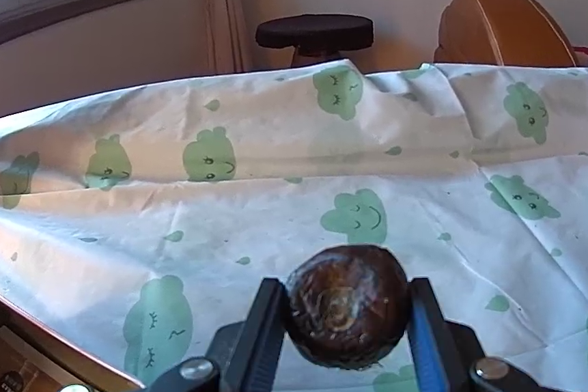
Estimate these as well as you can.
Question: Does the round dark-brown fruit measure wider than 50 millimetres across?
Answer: No

